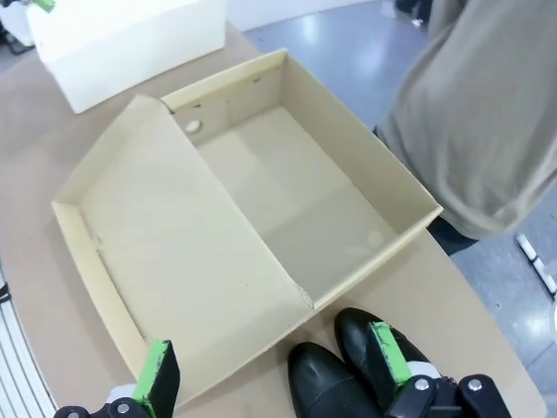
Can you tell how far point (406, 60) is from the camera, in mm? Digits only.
2306
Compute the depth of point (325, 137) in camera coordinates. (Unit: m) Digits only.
0.558
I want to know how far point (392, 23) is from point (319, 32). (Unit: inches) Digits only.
28.0
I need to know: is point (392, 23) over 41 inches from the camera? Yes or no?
yes
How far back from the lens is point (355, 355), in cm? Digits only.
40.5
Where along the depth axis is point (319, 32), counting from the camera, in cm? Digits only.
234.3
